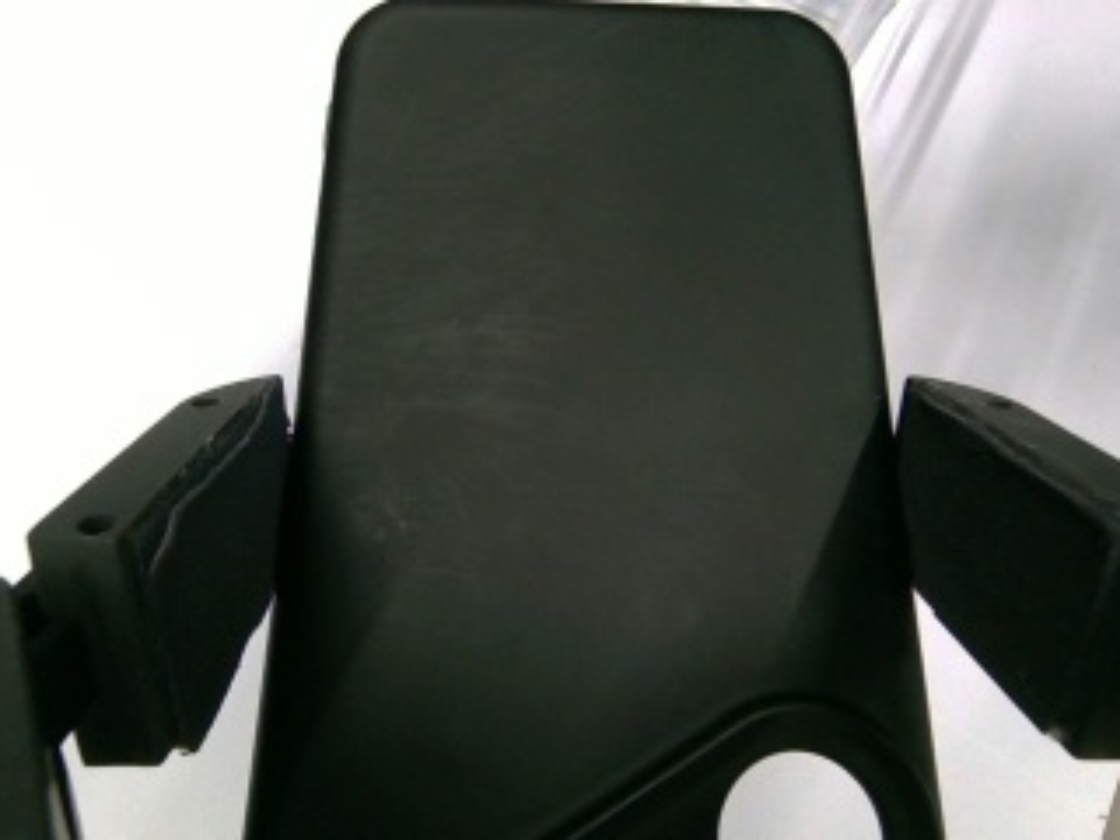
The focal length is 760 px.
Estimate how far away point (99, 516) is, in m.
0.06
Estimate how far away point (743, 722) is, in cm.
8.3
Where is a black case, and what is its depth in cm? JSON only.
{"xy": [596, 596], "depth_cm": 8.4}
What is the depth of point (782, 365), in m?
0.09
